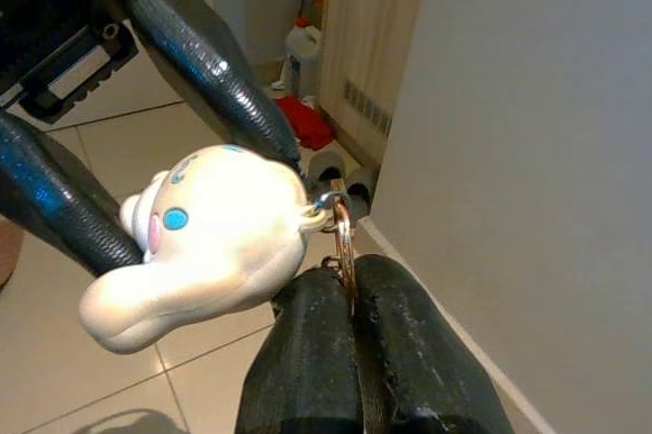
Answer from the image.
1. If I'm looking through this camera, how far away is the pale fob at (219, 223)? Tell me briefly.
8.6 centimetres from the camera.
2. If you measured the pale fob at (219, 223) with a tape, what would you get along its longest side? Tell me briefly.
Looks like 5.1 centimetres.
